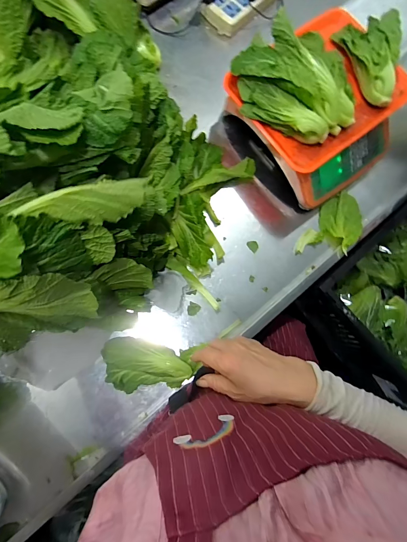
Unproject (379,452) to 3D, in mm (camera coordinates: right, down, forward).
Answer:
(145, 150, 245)

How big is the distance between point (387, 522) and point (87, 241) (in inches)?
16.05

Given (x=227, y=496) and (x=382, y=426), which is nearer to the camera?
(x=227, y=496)

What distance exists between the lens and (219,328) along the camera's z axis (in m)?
0.568

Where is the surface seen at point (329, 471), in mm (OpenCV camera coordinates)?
(98, 156, 231)

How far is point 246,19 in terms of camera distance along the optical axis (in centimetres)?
66.5

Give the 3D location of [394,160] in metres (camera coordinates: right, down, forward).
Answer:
(0.486, -0.282, 0.757)

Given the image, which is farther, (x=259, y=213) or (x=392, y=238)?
(x=392, y=238)

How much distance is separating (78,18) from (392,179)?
770 mm

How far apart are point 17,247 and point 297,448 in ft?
1.143

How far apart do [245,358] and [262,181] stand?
43.3 centimetres

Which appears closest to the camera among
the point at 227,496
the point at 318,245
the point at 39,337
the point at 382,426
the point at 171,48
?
the point at 227,496

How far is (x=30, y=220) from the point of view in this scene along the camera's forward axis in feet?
1.116

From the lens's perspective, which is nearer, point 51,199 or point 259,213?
point 51,199

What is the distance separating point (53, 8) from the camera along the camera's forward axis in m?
0.559

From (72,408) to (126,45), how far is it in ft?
2.213

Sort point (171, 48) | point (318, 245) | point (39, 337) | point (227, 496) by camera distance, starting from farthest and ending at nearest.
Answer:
point (171, 48), point (318, 245), point (39, 337), point (227, 496)

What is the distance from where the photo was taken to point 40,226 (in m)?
0.363

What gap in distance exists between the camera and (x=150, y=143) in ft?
1.701

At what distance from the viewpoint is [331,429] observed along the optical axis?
27.8cm

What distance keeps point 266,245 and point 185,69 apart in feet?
1.448

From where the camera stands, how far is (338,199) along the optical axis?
61.6 centimetres

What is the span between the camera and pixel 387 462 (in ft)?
0.775
